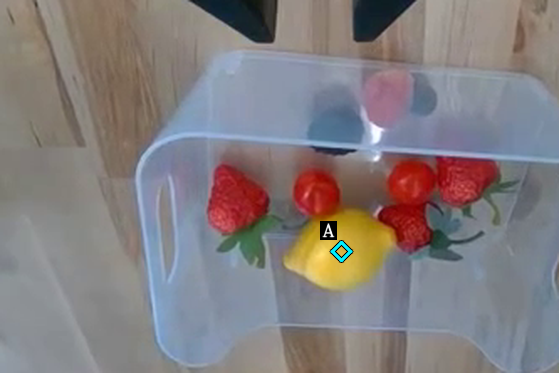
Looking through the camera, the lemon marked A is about 28 centimetres away.
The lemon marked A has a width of 4 centimetres.
